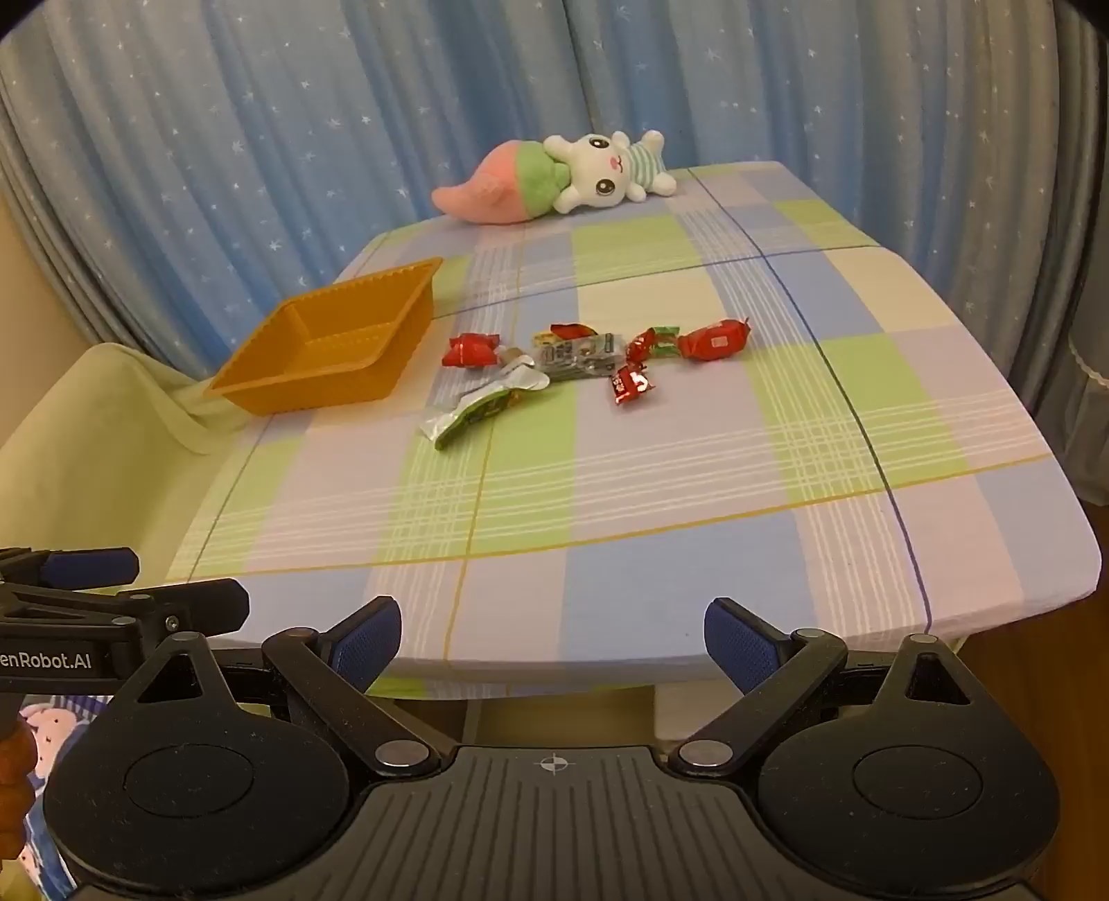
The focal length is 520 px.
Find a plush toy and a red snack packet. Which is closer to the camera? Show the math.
Plush toy: pixel (610, 170), depth ≈ 67.2 cm
Red snack packet: pixel (471, 351), depth ≈ 47.9 cm
Depths: 47.9 < 67.2
Closer to the camera: red snack packet
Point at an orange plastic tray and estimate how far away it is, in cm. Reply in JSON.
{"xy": [340, 342], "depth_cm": 63.5}
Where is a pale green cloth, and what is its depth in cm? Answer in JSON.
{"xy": [113, 461], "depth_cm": 97.9}
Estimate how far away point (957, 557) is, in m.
0.25
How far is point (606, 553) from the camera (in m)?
0.33
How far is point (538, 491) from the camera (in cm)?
37.9
